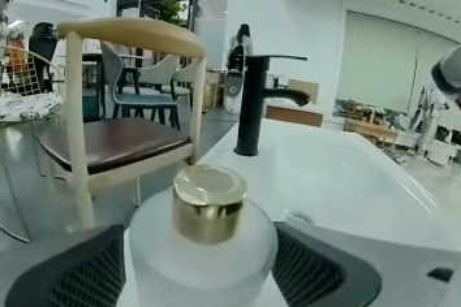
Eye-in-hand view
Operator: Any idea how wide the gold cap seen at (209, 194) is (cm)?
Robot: Approximately 2.3 centimetres.
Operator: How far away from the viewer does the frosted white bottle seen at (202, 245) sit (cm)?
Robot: Approximately 6.2 centimetres.
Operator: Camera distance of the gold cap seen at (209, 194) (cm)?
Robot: Approximately 6.3 centimetres.
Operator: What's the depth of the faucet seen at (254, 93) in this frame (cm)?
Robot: Approximately 32.7 centimetres.
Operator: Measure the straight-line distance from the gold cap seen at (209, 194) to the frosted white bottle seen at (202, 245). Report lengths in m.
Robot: Approximately 0.018 metres.
